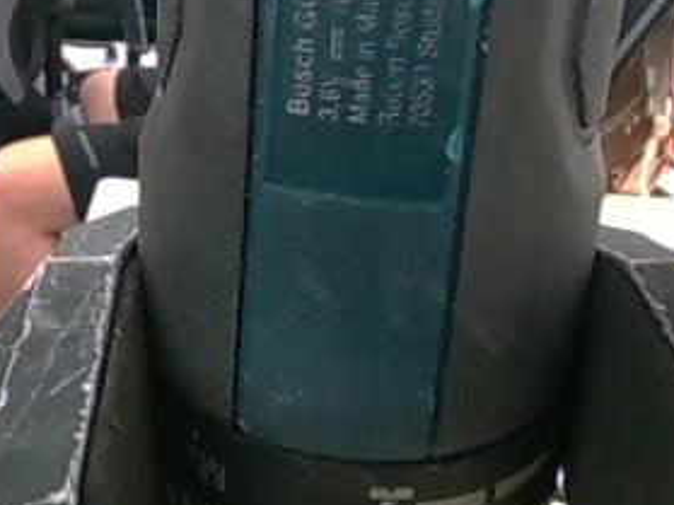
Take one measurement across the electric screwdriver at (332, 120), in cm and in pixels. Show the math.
Actual size ≈ 3.3 cm
Edge pixels: (153, 113), (595, 131)
Size in pixels = √((595 - 153)² + (131 - 113)²) = 442 px
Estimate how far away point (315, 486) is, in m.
0.075
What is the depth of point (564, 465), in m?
0.087
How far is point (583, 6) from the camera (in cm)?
6.5
